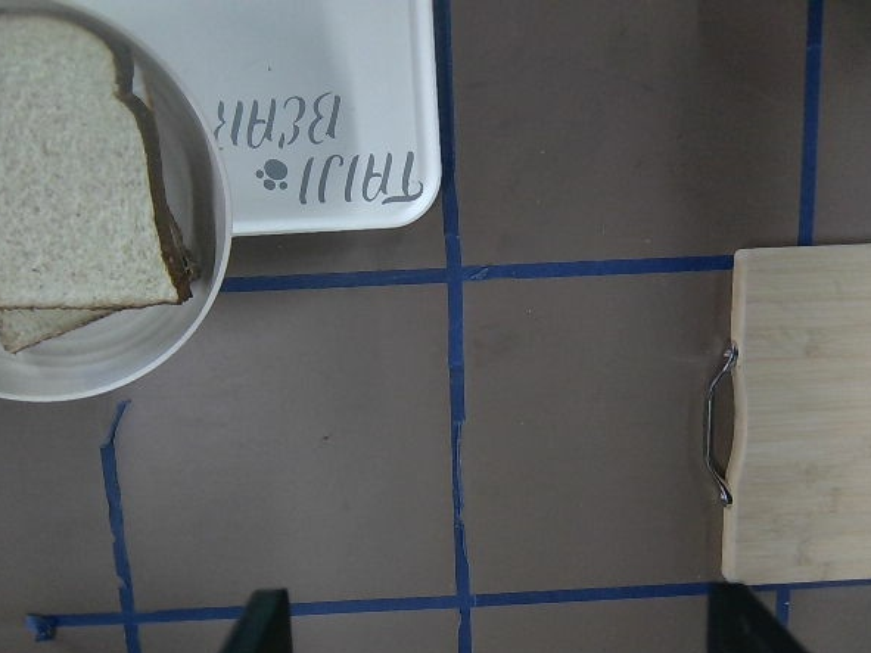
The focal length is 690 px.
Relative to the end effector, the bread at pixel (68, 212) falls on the left.
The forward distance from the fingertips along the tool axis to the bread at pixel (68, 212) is 5.3 in.
